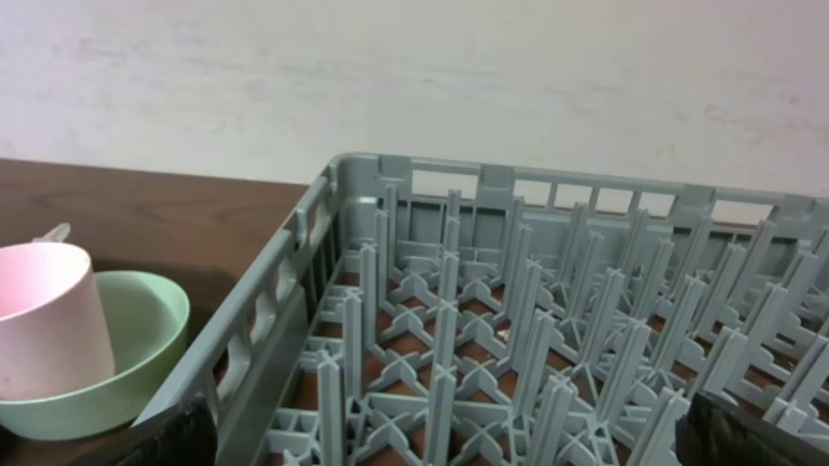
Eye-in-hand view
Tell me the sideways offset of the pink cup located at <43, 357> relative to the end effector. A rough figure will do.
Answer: 204 mm to the left
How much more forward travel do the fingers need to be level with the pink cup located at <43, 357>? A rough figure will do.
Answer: 127 mm
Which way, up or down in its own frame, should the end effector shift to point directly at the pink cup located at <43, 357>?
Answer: down
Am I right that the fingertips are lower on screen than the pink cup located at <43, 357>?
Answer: yes
